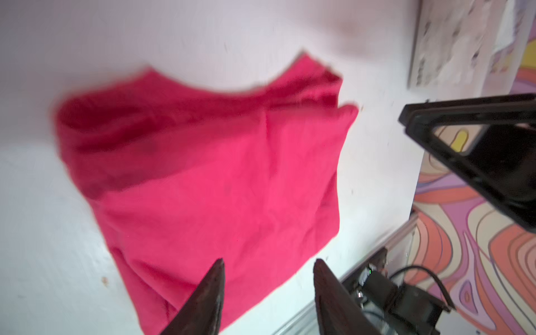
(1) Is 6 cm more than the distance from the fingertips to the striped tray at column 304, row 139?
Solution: This photo doesn't show any striped tray.
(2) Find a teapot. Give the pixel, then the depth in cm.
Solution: I can't find the teapot in this picture.
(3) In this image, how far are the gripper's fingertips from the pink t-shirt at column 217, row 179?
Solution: 8.4 cm
